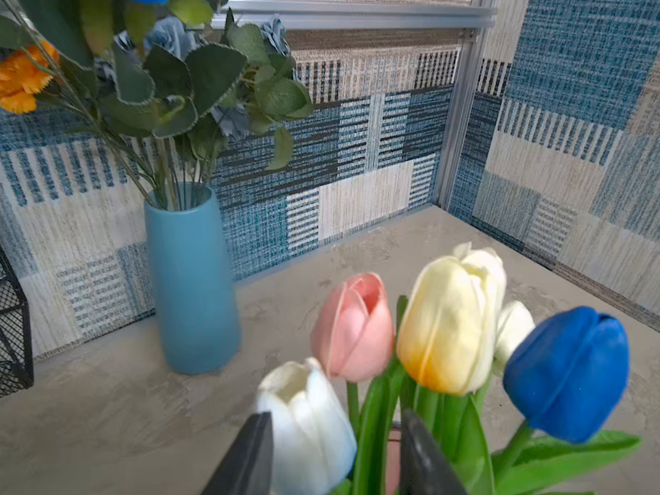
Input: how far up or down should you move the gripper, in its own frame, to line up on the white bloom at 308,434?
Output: down: 2.2 centimetres
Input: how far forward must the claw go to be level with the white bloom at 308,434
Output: ~1.6 centimetres
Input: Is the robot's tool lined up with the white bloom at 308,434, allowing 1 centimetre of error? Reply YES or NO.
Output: NO
